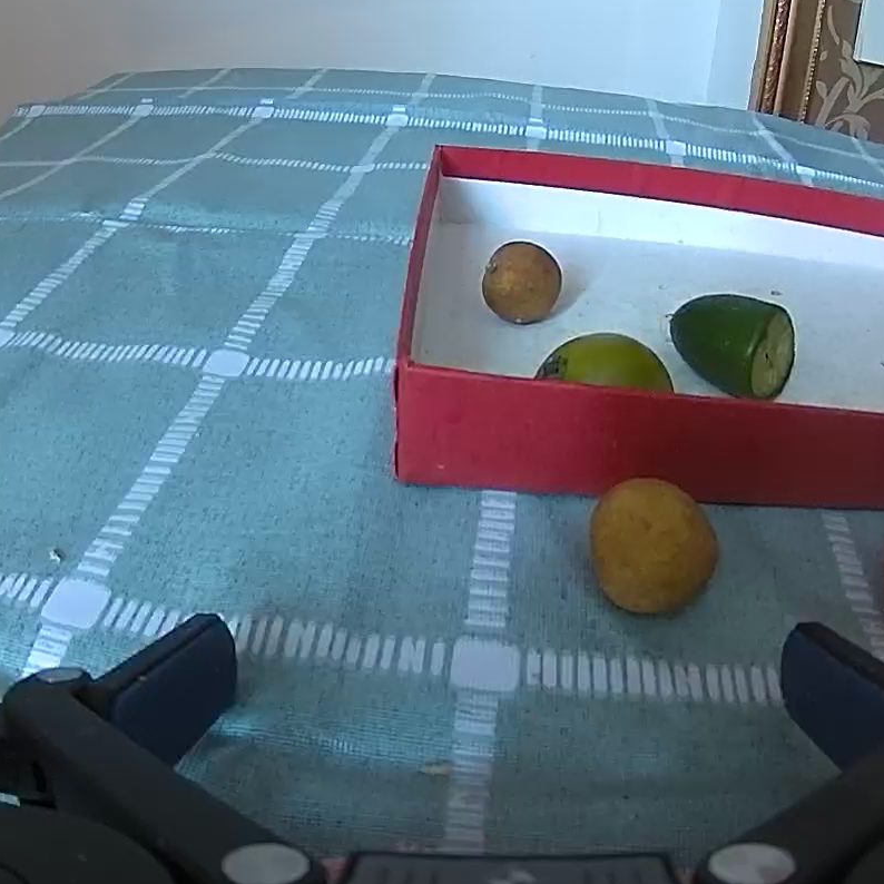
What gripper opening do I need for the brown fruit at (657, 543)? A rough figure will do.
0.03 m
